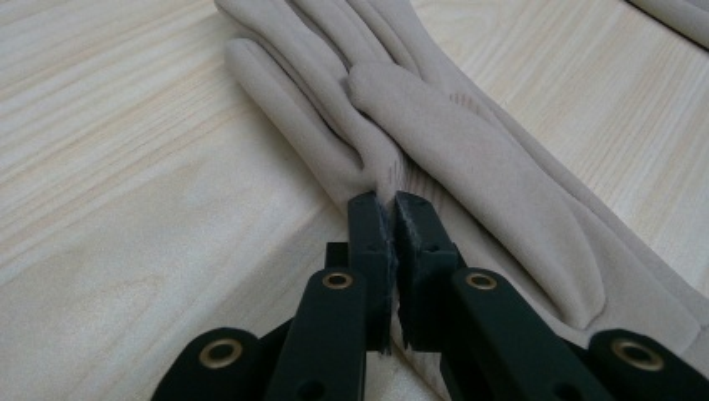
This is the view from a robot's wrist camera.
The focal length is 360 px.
Q: Any idea how far point (576, 91) is from point (81, 269) (centimeters)? Format: JSON
A: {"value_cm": 19.6}
Q: Nearer to camera: point (142, 271), or point (576, 91)? Format: JSON
A: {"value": "point (142, 271)"}
Q: Range to point (81, 269) (centimeters)? Format: JSON
A: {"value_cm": 10.1}
Q: How far from the camera would you say point (109, 368) is (centimeters)? Format: JSON
A: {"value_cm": 9.3}
Q: I'd like the distance from the camera to point (636, 96). (in centimeters) Format: JSON
A: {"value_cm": 16.4}
